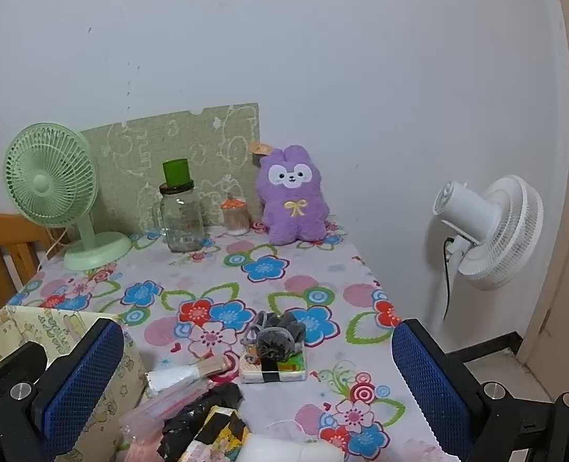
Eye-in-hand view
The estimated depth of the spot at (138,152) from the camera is 69 centimeters.
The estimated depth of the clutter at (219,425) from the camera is 22 centimeters.
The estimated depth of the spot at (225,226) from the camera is 71 centimeters.
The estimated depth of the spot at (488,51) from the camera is 66 centimeters.
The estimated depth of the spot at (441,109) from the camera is 72 centimeters.
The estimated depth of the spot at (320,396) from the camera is 30 centimeters.
